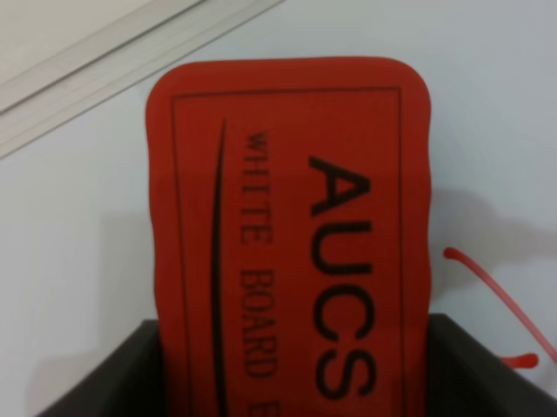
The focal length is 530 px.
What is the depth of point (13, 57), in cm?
14.5
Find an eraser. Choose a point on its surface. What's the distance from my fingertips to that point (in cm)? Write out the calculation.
Where the fingertips would meet: pixel (291, 341), depth ≈ 12.0 cm
Eraser: pixel (287, 227), depth ≈ 9.7 cm
Ahead = object depth - fingertip depth = 9.7 - 12.0 = -2.3 cm
Right of the fingertips ≈ -0.1 cm
Down from the fingertips ≈ -2.7 cm
Total distance = √(ahead² + right² + down²) = √((-2.3)² + (-0.1)² + (-2.7)²) = 3.5 cm
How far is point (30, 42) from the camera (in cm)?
14.5
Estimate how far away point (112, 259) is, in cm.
14.5
